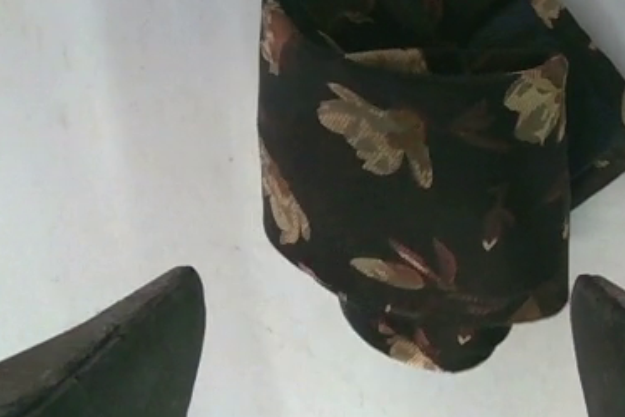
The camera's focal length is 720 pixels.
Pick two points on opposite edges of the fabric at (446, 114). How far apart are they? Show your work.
Physical size ≈ 10.0 cm
Opposite edges: (292, 262), (561, 5)
Size in the image = √((561 − 292)² + (262 − 5)²) = 372 px
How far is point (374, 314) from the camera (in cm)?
19.7
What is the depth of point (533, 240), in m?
0.17
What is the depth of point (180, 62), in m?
0.29
